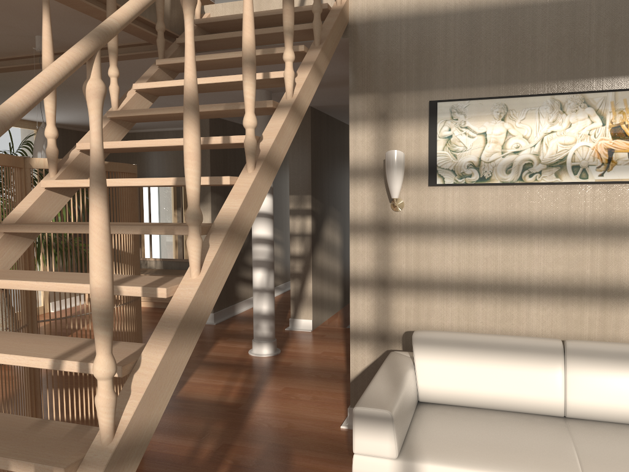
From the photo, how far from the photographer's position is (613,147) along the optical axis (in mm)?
2870

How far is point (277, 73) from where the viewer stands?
8.36 ft

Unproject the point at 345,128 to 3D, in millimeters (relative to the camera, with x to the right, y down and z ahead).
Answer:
(404, -1405, 7101)

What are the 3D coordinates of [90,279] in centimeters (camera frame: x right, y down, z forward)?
(-52, 10, 126)

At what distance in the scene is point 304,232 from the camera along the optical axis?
585cm

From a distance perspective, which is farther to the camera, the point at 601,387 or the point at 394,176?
the point at 394,176

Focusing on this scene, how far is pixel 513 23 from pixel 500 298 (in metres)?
1.53

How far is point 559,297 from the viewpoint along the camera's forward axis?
3.02 meters

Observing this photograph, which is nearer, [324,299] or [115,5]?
[115,5]

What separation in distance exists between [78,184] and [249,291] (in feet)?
16.8

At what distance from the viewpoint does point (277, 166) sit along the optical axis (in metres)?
2.22

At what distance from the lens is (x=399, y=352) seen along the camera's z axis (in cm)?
305

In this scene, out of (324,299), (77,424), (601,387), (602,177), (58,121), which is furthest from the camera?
(58,121)

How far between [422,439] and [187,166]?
1563 millimetres

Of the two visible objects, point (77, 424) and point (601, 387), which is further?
point (601, 387)

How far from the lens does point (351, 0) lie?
128 inches

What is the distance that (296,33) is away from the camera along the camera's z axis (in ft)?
9.83

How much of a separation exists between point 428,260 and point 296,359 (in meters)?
2.07

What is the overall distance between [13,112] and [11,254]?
4.23 feet

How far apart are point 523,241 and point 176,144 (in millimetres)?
1959

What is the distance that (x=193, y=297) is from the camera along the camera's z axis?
1609 mm

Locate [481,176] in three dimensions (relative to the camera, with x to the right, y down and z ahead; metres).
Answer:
(0.95, -0.34, 3.08)

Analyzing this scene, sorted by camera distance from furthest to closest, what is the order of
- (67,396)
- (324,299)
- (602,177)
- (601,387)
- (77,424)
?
(324,299)
(67,396)
(602,177)
(601,387)
(77,424)
